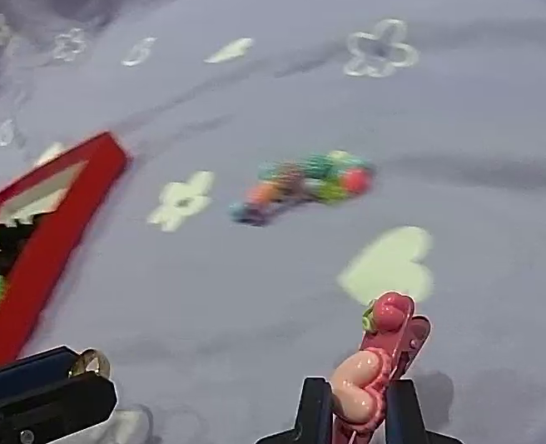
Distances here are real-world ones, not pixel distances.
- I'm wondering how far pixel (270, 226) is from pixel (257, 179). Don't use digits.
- four centimetres
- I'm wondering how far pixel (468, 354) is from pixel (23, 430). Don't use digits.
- fifteen centimetres
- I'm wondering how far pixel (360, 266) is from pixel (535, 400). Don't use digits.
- nine centimetres
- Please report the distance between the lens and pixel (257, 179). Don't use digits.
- twenty-seven centimetres
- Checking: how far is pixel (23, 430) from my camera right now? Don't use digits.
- fourteen centimetres
